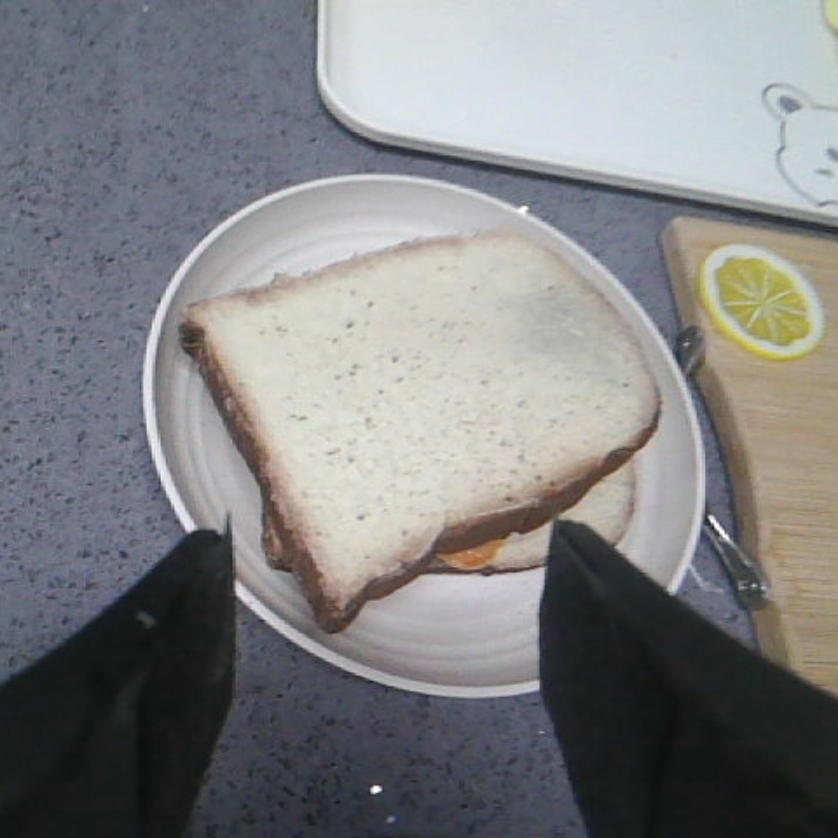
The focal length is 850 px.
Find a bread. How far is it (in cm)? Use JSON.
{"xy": [425, 397], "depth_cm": 26.5}
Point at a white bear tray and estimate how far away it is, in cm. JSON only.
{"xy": [700, 100], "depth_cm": 46.5}
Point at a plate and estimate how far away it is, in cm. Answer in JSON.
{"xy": [447, 636], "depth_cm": 27.6}
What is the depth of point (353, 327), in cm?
27.6
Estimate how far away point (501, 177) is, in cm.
39.7
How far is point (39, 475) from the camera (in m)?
0.27
